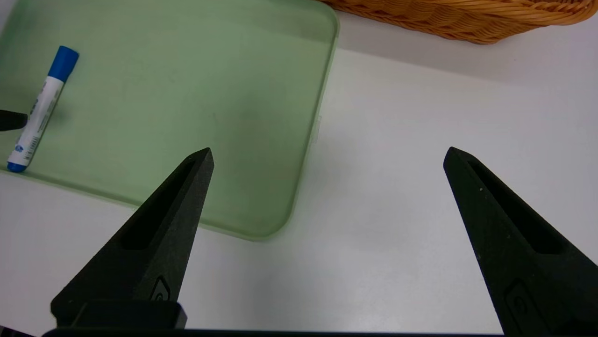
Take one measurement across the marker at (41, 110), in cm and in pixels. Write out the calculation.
True size ≈ 14.6 cm
Opposite edges: (14, 171), (70, 49)
Apparent size = sqrt((70 - 14)^2 + (171 - 49)^2) = 134 px
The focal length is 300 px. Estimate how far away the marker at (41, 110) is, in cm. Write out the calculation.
Distance = focal length * true size / apparent size = 300 * 14.6 / 134 = 32.7 cm
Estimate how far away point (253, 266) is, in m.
0.296
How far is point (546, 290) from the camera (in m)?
0.065
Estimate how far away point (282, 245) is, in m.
0.299
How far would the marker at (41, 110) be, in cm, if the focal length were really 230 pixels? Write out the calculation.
Distance = focal length * true size / apparent size = 230 * 14.6 / 134 = 25.1 cm
